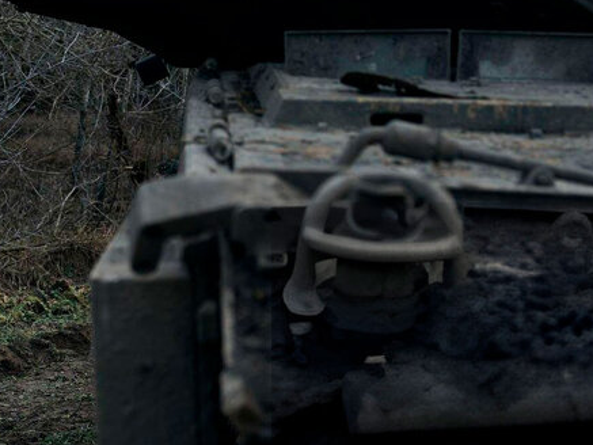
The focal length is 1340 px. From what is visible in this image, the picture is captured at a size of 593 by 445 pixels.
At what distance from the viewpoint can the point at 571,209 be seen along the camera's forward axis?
2.21 m

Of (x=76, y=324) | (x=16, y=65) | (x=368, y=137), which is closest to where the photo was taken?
(x=368, y=137)

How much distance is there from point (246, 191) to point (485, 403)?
517 mm

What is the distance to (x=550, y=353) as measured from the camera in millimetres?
2175

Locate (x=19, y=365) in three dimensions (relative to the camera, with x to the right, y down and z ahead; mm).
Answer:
(-1393, 723, 6626)

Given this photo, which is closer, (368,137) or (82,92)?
(368,137)

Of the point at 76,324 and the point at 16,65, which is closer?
the point at 76,324

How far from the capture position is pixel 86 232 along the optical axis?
929cm

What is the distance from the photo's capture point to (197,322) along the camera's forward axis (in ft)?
6.72

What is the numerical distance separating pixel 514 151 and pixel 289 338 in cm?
51

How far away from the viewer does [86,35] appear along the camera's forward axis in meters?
9.64

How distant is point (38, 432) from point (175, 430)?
362 cm

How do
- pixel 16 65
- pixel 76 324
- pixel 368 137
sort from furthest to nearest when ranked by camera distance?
1. pixel 16 65
2. pixel 76 324
3. pixel 368 137

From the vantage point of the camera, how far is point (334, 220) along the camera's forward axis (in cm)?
200

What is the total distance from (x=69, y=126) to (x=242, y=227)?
898 centimetres

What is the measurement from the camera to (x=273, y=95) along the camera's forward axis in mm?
2777

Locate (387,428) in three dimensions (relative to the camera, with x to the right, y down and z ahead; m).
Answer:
(0.14, 0.32, 2.10)

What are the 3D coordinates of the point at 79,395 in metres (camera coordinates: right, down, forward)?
(-1.01, 0.81, 6.17)

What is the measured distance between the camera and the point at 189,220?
6.17ft

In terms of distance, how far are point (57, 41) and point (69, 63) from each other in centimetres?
19

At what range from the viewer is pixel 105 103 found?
10.2m

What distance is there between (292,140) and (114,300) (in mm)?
561
